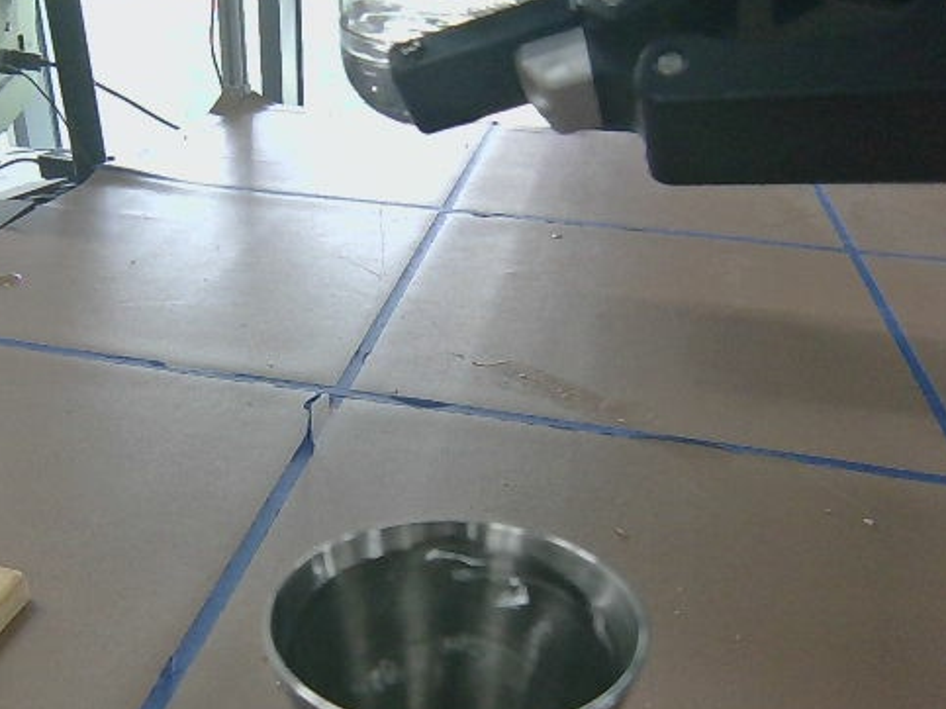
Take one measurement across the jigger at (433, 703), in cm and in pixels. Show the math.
Physical span ≈ 4.5 cm
Endpoints: (294, 703), (619, 703)
Apparent span = 619 − 294 = 325 px
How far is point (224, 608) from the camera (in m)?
0.44
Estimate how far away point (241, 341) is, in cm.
68.8
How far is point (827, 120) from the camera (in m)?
0.15
